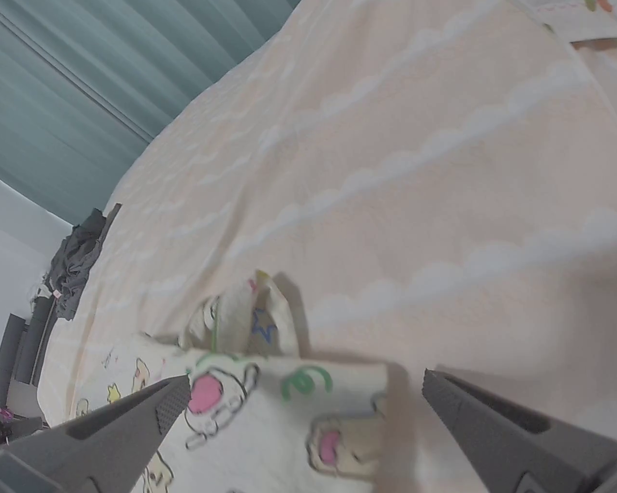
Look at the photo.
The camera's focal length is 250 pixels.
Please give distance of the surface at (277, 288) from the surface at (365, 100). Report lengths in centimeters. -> About 14.9cm
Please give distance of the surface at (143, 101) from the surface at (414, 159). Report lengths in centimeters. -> About 182.4cm
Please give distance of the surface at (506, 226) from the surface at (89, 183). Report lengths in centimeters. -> About 263.7cm
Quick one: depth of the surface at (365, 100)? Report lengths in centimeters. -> About 16.9cm
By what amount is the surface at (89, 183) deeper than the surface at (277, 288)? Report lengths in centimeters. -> About 156.2cm
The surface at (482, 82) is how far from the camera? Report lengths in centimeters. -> About 11.5cm
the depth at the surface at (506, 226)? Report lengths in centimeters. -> About 10.1cm
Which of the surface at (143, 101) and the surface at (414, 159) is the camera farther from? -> The surface at (143, 101)
